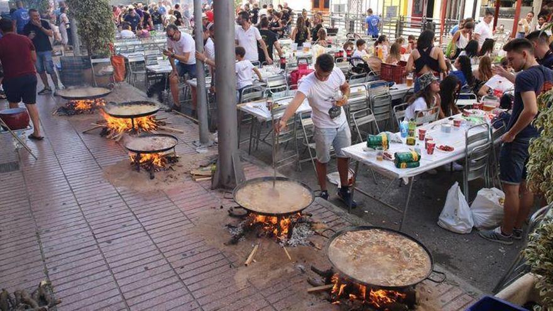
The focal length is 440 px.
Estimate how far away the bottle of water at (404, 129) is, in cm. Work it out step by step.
Endpoints: (404, 120), (404, 137)
Real size ≈ 22.6 cm
Size in the image = 137 - 120 = 17 px
Distance = focal length * real size / size in the image = 440 * 22.6 / 17 = 584.9 cm
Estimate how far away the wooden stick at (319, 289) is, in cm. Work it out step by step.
Endpoints: (306, 290), (333, 286)
Real size ≈ 23.0 cm
Size in the image = sqrt((333 - 306)^2 + (290 - 286)^2) = 27 px
Distance = focal length * real size / size in the image = 440 * 23.0 / 27 = 374.8 cm
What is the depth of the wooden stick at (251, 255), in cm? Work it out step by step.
Endpoints: (258, 244), (246, 266)
Real size ≈ 24.9 cm
Size in the image = sqrt((258 - 246)^2 + (266 - 244)^2) = 25 px
Distance = focal length * real size / size in the image = 440 * 24.9 / 25 = 438.2 cm
